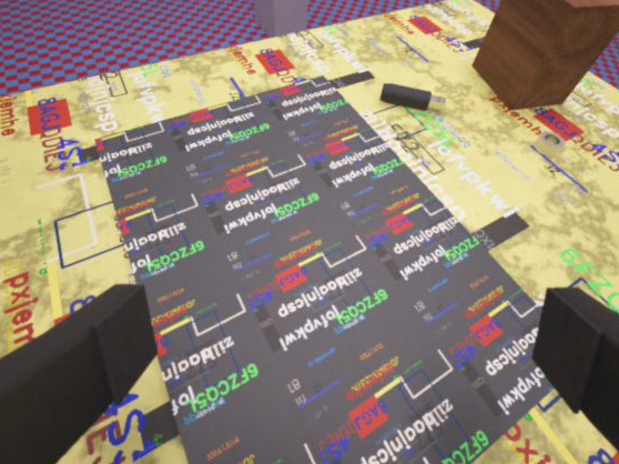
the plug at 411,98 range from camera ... 9.2 inches
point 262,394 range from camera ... 5.3 inches
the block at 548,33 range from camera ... 7.9 inches
